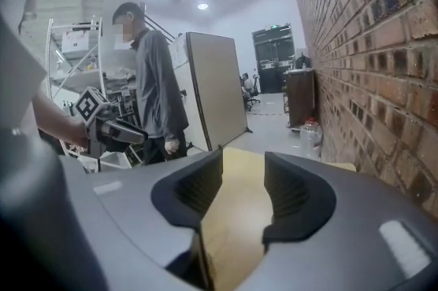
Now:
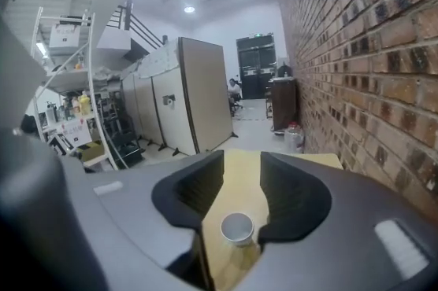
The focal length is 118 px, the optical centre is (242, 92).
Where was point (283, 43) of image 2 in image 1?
[301, 34]
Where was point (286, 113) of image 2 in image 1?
[303, 108]
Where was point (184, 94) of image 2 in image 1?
[194, 89]
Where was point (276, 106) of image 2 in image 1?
[292, 100]
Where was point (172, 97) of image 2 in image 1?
[184, 92]
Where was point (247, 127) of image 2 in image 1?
[263, 123]
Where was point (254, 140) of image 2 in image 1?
[269, 136]
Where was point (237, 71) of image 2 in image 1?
[254, 65]
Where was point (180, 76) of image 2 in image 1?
[189, 71]
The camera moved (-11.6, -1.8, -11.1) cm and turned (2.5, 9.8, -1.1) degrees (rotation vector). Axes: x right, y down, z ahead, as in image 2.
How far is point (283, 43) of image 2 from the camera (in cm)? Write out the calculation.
In image 1: (301, 34)
Lens distortion: too large to triangulate
Estimated depth ≈ 496.2 cm
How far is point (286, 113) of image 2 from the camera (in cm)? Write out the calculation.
In image 1: (303, 108)
Lens distortion: too large to triangulate
Estimated depth ≈ 192.0 cm
